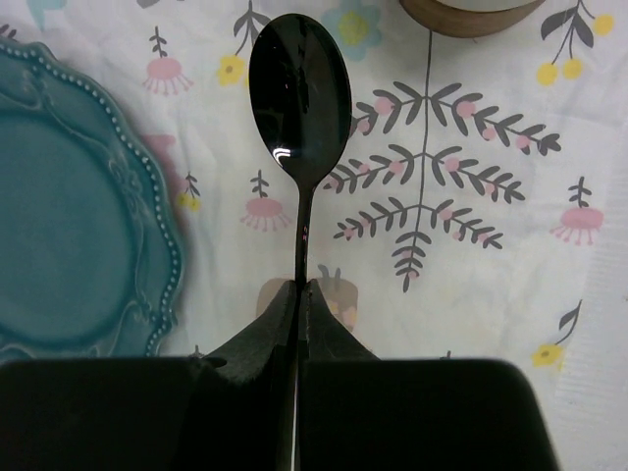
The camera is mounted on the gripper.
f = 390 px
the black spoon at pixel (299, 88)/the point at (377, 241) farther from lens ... the point at (377, 241)
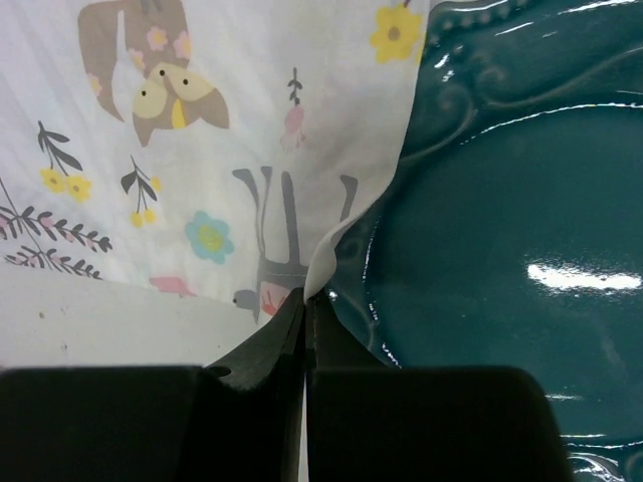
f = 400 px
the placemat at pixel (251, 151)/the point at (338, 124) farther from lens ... the placemat at pixel (251, 151)
